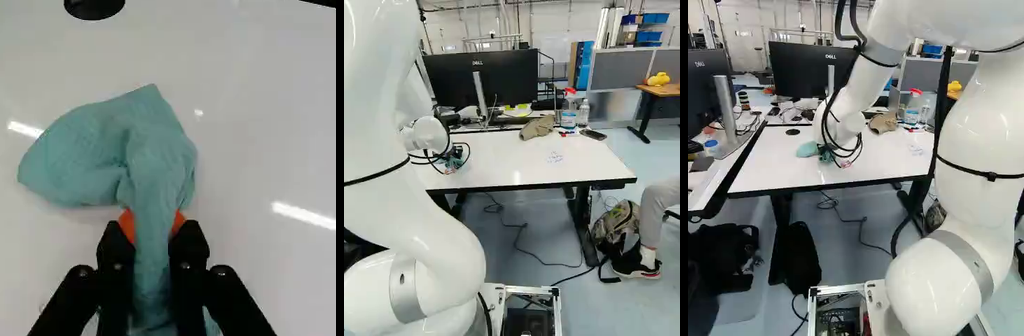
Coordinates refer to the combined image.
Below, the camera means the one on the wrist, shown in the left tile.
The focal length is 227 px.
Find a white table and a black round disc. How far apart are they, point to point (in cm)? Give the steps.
White table: pixel (312, 139), depth: about 24.0 cm
Black round disc: pixel (94, 1), depth: about 32.9 cm
Offset across the image: about 33.5 cm
Depth offset = 32.9 - 24.0 = 8.9 cm
Total distance = sqrt(offset across the image^2 + depth offset^2) = sqrt(33.5^2 + 8.9^2) = 34.7 cm
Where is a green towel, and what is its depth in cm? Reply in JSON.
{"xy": [160, 162], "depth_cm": 15.1}
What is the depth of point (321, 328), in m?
0.174
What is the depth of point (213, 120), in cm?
25.0
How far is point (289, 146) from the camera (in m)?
0.236
